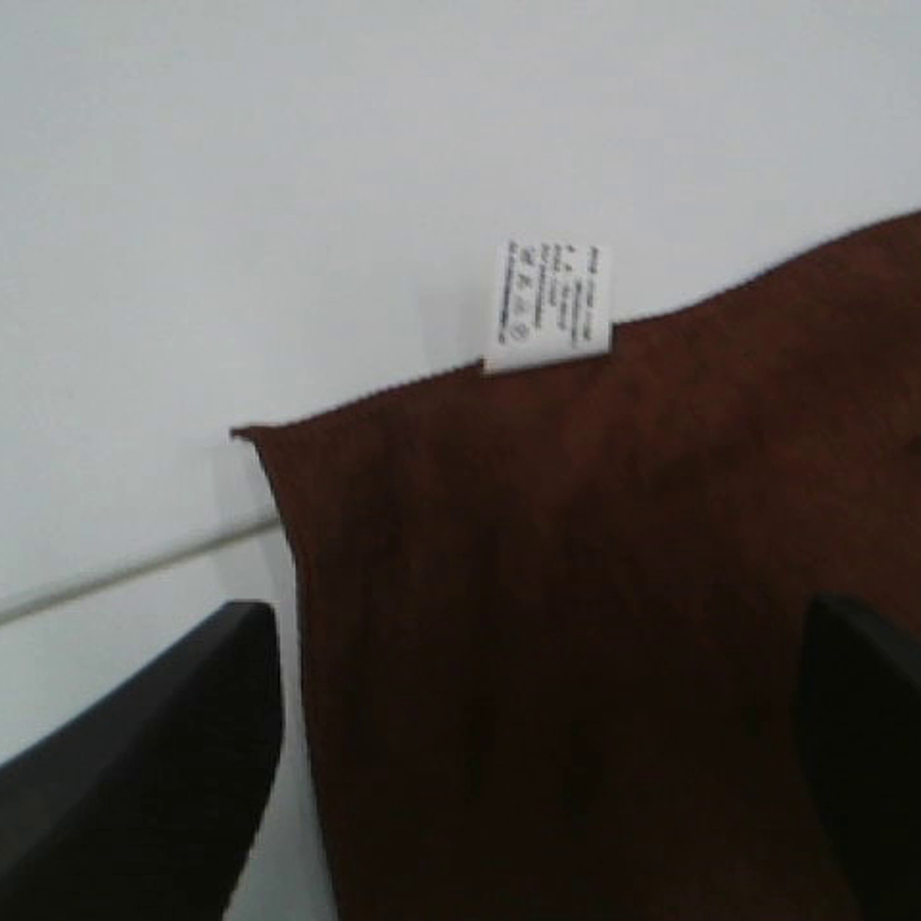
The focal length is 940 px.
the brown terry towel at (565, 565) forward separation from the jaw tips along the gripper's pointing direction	8.4 cm
